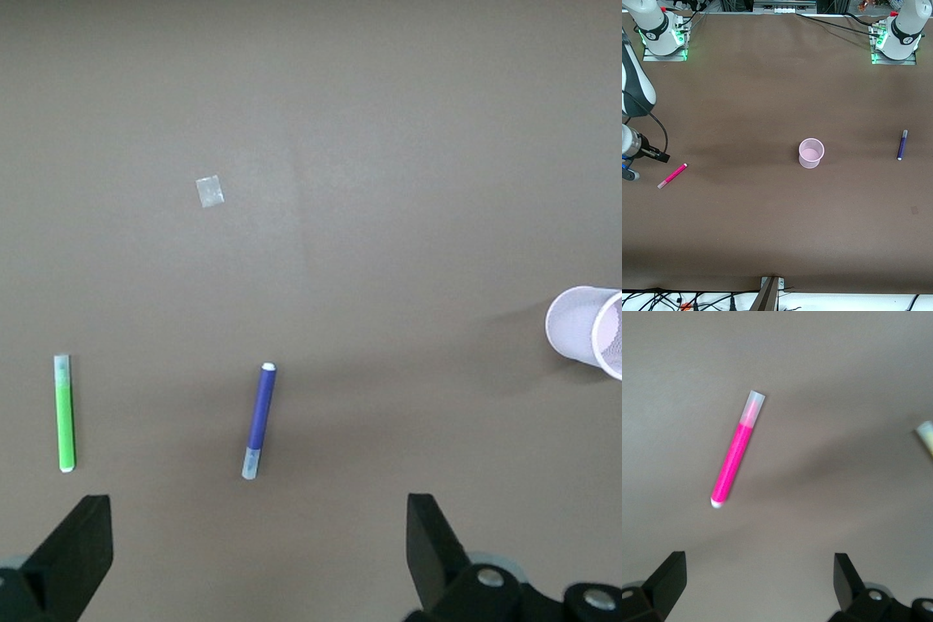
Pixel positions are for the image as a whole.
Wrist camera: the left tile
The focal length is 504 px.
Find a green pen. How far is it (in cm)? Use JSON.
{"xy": [65, 413], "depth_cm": 54.0}
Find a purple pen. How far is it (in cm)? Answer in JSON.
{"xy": [258, 420], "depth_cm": 54.2}
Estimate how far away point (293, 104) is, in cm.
50.9
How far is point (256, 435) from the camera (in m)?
0.543
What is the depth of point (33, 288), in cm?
53.2
